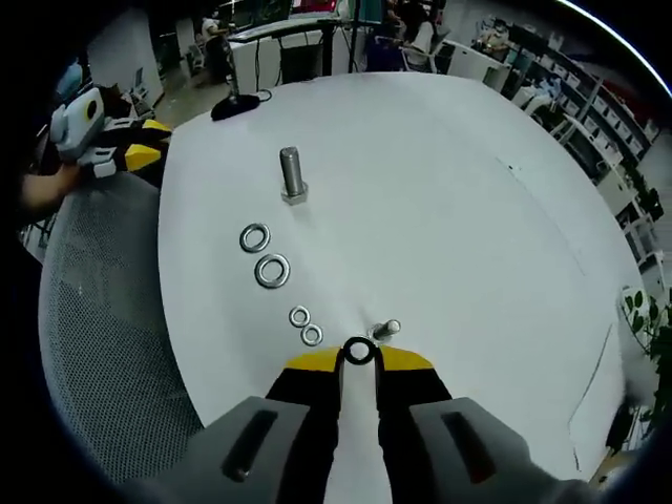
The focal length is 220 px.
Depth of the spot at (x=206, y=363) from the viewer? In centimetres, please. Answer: The camera is 16.0 centimetres from the spot at (x=206, y=363).
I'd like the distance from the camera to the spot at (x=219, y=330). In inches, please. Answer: Estimated at 7.0 inches.
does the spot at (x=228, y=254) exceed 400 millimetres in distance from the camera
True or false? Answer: false
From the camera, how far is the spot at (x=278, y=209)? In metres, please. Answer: Approximately 0.243 metres.
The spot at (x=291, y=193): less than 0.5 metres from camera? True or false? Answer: true
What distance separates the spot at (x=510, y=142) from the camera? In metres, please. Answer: It's about 0.379 metres away.
